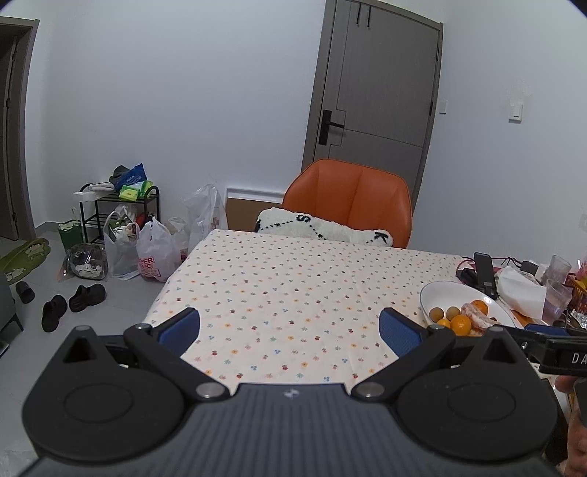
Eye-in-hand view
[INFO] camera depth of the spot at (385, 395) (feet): 0.2
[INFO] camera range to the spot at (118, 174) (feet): 5.4
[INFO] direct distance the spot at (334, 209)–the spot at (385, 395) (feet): 3.2
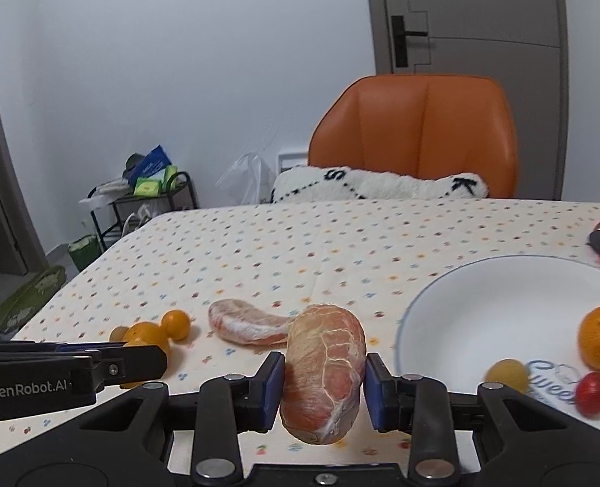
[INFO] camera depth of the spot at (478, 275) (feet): 0.8
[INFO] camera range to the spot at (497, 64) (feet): 4.4
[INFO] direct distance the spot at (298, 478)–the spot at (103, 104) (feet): 7.7
